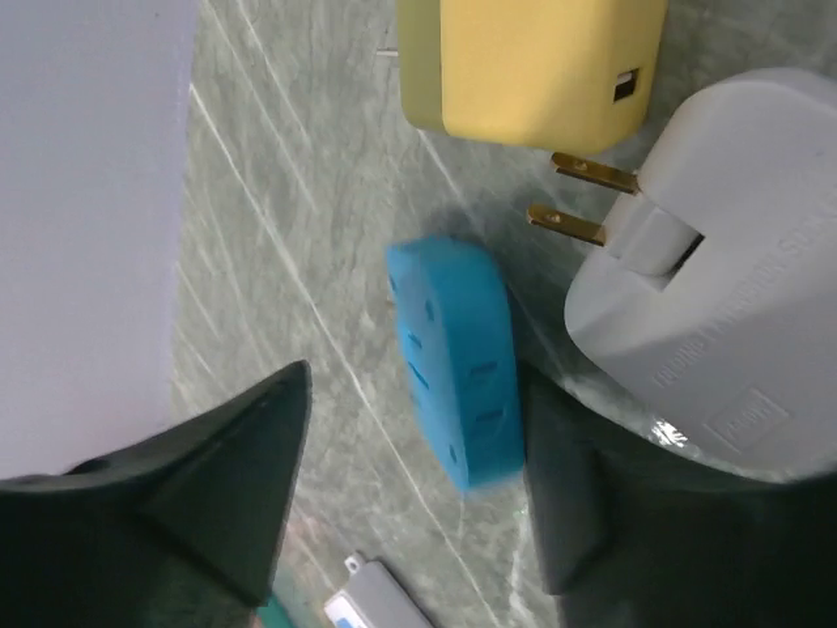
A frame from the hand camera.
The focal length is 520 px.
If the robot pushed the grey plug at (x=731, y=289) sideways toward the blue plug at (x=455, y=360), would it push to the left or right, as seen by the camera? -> left
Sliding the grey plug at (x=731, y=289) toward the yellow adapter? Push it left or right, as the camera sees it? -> left
